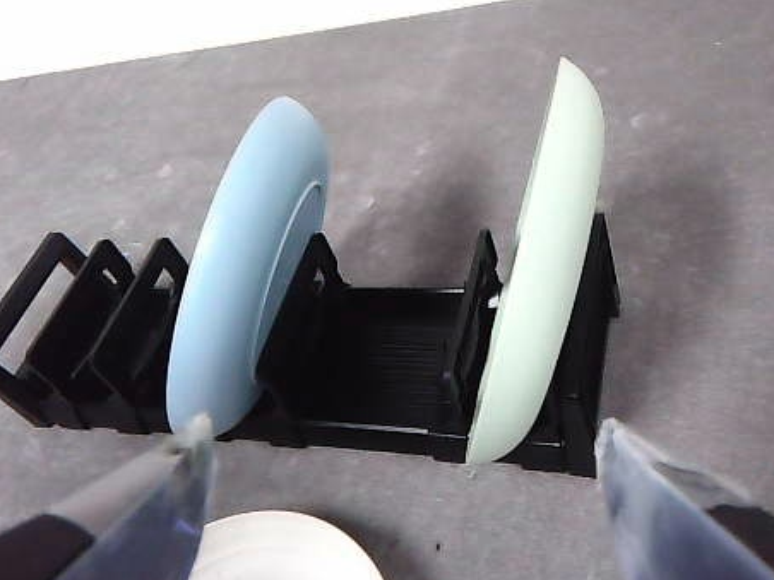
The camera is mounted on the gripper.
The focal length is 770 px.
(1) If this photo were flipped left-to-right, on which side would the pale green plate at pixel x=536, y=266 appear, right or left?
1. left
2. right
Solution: 1
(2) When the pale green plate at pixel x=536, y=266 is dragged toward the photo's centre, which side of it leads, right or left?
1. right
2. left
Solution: 2
